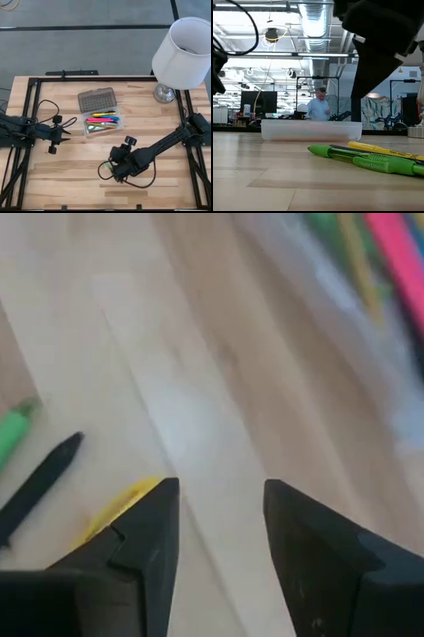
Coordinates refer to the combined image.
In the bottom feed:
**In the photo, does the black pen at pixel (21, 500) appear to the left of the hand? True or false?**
true

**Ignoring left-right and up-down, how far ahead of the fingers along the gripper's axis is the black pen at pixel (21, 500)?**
0.037 m

